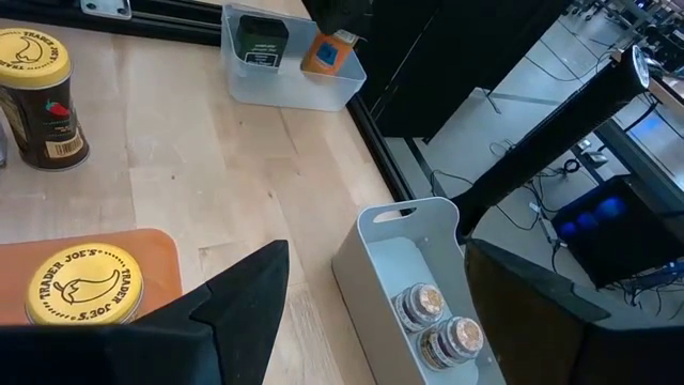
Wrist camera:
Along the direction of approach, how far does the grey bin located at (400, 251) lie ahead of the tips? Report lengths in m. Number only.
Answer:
0.270
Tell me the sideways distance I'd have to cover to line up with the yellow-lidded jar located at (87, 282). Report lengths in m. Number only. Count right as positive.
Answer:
-0.143
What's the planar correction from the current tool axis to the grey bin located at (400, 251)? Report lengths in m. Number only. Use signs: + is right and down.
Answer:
(0.055, 0.155)
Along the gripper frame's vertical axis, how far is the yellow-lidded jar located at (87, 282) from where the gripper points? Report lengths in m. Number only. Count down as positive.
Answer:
0.049
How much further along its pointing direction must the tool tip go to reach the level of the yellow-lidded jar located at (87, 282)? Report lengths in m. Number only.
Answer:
0.053
